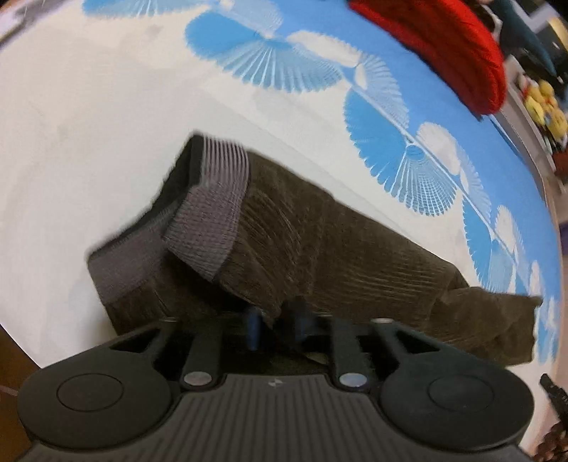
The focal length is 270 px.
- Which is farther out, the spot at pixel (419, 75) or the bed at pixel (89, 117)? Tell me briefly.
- Looks like the spot at pixel (419, 75).
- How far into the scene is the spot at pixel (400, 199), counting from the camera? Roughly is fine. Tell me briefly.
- Close to 34 cm.
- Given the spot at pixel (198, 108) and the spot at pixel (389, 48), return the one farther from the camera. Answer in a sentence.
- That would be the spot at pixel (389, 48).
